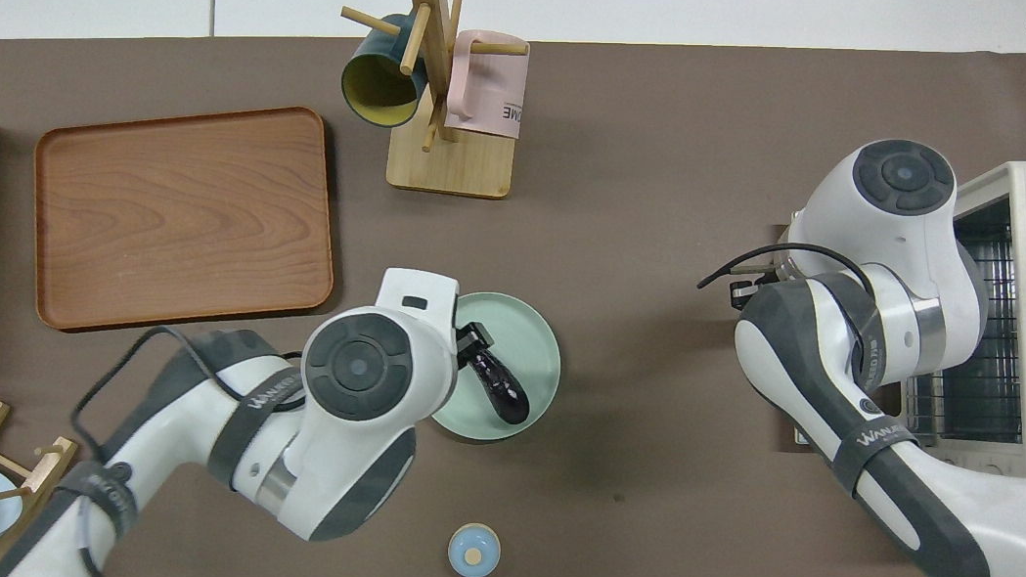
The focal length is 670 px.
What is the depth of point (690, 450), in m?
0.843
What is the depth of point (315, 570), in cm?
82.8
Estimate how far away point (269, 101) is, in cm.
88.0
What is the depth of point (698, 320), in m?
0.854
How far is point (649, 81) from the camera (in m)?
0.883
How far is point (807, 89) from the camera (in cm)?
88.5
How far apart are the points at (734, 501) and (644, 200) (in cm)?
40.0
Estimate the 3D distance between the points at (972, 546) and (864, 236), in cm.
23.0
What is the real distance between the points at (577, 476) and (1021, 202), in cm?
55.1
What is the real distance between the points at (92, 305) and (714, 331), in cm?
79.0
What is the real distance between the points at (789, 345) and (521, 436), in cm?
41.2
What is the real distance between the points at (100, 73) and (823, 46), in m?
0.955
